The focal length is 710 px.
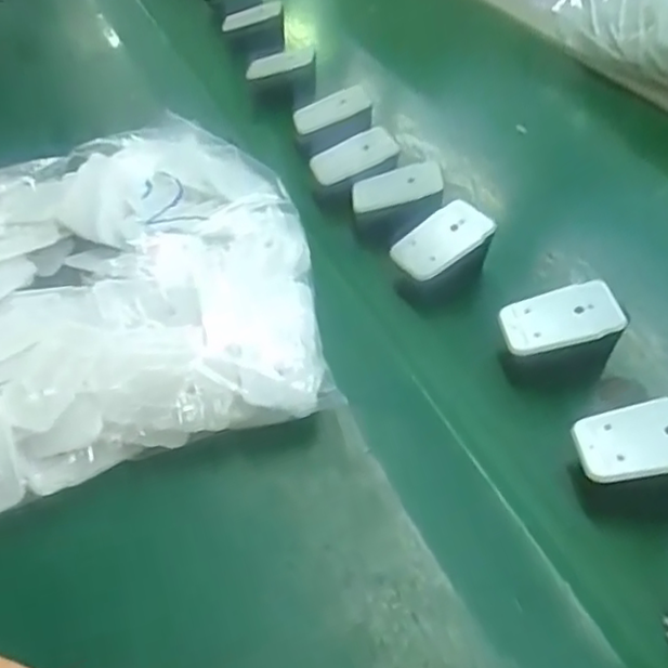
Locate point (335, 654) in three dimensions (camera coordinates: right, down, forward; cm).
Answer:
(0.1, 14.4, 31.7)

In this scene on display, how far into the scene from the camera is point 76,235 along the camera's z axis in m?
0.512

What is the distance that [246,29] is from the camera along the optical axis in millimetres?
760

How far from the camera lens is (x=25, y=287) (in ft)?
1.544

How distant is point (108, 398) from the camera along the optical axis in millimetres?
380

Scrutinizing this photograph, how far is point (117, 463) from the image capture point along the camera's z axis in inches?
14.93

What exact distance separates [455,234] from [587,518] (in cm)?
20.5

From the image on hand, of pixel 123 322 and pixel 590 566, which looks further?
pixel 123 322

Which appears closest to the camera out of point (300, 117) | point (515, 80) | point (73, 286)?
point (73, 286)

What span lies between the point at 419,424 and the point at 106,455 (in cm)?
17.5

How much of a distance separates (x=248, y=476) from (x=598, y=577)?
18.6cm

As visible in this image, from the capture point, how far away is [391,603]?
13.10 inches

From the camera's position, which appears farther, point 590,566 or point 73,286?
point 73,286

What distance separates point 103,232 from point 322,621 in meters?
0.320

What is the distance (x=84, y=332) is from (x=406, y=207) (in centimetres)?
24.2

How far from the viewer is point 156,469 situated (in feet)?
1.267

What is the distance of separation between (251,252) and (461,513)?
21.1cm

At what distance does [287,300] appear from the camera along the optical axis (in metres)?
0.432

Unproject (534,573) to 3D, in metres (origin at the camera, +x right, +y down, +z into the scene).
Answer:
(0.095, 0.113, 0.336)

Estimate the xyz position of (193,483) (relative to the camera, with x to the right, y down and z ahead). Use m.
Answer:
(-0.076, 0.081, 0.383)

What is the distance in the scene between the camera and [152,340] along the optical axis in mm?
403

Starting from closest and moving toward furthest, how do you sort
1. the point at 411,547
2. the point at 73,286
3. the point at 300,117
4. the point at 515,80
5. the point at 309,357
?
1. the point at 411,547
2. the point at 309,357
3. the point at 73,286
4. the point at 300,117
5. the point at 515,80

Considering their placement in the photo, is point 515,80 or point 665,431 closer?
point 665,431
